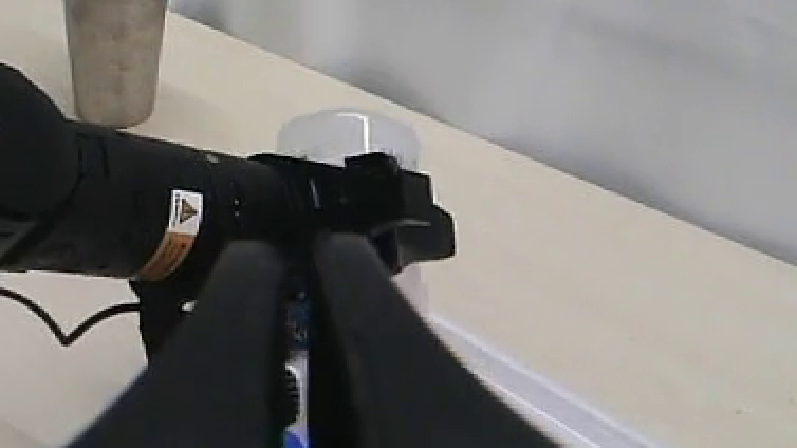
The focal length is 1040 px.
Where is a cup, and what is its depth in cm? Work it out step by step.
Location: (110, 20)
Edges: (66, 23), (163, 23)
Size in pixels = 163 - 66 = 97 px
Physical size: about 7.2 cm
Depth = focal length * physical size / size in pixels = 1040 * 7.2 / 97 = 77.2 cm
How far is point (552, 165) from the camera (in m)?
0.846
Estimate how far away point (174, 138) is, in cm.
82.2
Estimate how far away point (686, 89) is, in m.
0.760
